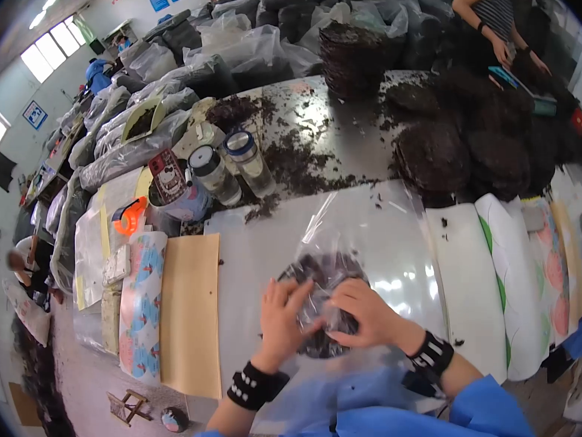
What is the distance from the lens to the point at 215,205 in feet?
2.004

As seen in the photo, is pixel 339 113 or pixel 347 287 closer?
pixel 347 287

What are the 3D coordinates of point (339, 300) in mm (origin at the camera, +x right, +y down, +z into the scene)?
(72, 122, 320)

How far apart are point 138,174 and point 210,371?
2.337 ft

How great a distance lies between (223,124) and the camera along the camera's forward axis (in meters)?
0.707

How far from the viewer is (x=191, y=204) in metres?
0.541

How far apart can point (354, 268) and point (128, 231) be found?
2.166ft

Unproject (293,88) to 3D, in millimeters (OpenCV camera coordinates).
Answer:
(7, -505, 789)

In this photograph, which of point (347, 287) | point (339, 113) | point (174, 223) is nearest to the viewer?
point (347, 287)

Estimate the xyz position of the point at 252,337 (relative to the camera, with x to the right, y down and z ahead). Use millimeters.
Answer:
(-87, 257, 446)

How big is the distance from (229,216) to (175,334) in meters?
0.340

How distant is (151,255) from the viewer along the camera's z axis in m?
0.517

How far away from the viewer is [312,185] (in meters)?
0.585

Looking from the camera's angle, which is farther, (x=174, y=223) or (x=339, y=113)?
(x=339, y=113)

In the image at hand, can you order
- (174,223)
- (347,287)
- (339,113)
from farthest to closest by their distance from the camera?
(339,113) → (174,223) → (347,287)

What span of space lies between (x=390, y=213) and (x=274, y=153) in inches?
14.30

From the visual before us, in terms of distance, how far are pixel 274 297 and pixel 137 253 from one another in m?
0.436

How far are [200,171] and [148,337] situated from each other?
42.6 cm

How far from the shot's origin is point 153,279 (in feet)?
1.627

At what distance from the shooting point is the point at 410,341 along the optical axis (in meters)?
0.288

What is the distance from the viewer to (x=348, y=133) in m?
0.644

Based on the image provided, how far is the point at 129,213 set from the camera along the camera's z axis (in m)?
0.604
